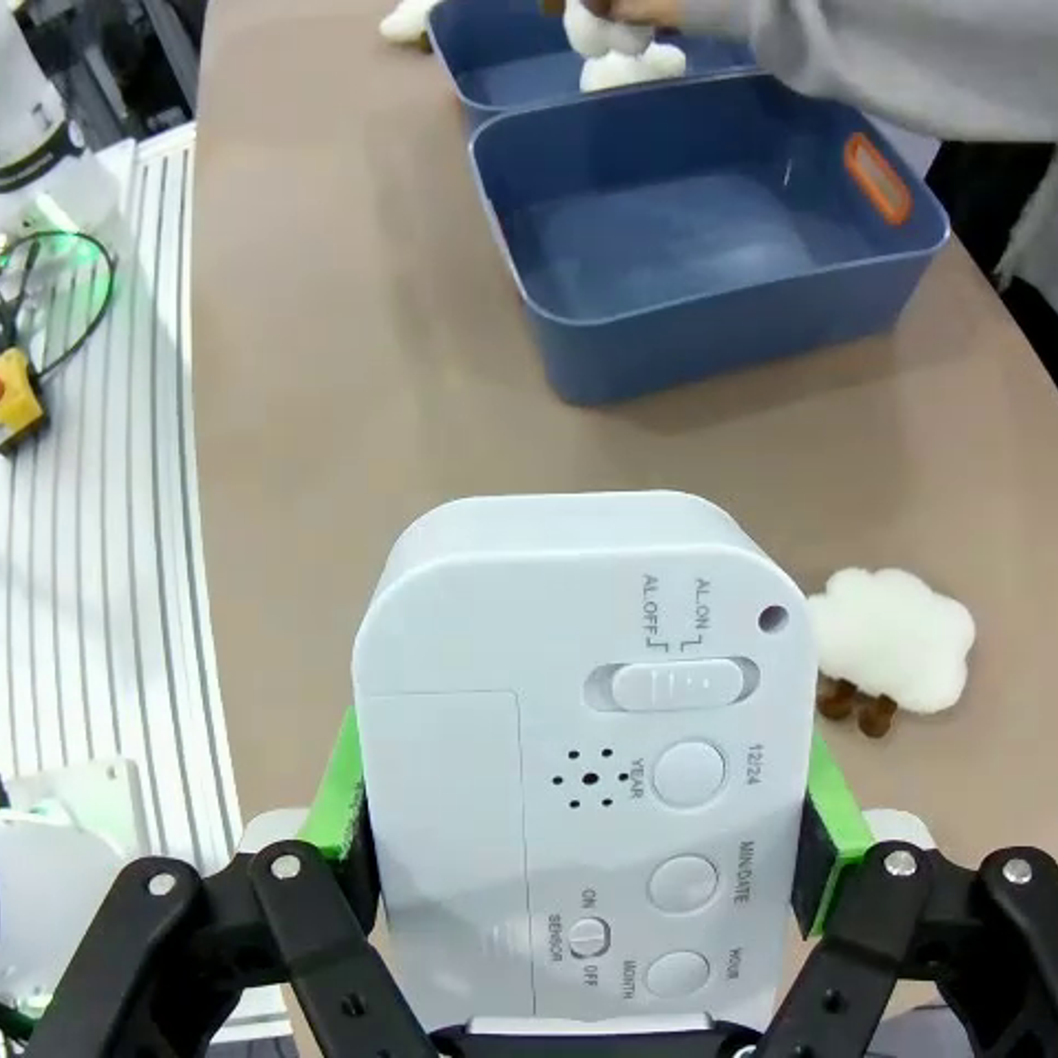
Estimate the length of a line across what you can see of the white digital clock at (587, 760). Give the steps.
Actual size: about 6.4 cm
Opposite edges: (360, 759), (809, 762)
Size in the image = sqrt((809 - 360)^2 + (762 - 759)^2) = 449 px
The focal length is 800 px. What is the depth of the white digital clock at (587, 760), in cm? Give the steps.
Depth = focal length * actual size / size in the image = 800 * 6.4 / 449 = 11.4 cm
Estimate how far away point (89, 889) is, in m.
0.487
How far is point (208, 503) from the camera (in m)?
0.495
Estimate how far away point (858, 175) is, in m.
0.500
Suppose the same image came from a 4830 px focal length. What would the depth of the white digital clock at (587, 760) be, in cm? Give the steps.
Depth = focal length * actual size / size in the image = 4830 * 6.4 / 449 = 68.8 cm
